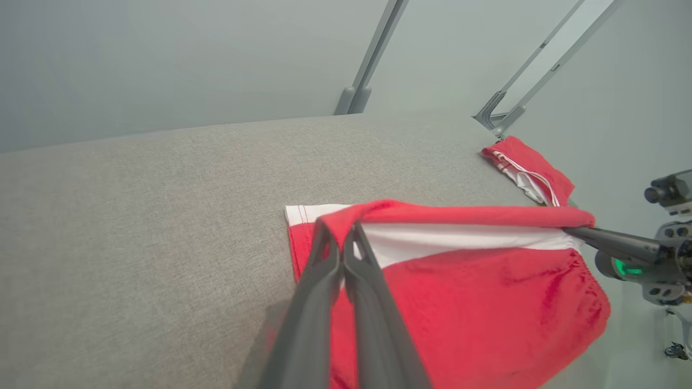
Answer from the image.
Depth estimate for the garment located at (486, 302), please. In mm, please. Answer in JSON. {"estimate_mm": 239}
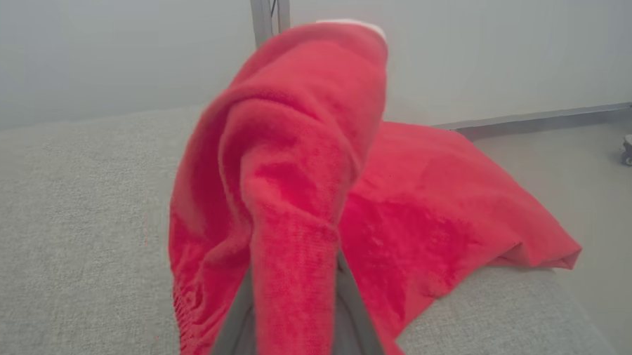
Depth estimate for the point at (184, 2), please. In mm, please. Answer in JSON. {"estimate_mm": 539}
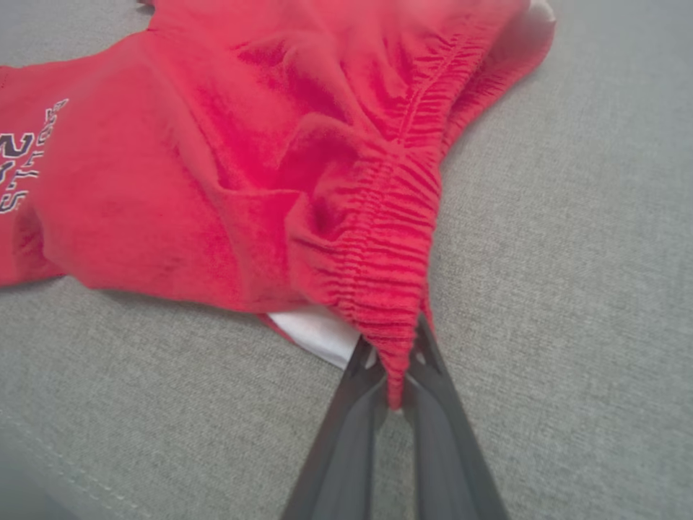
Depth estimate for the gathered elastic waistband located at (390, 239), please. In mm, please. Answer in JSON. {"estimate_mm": 92}
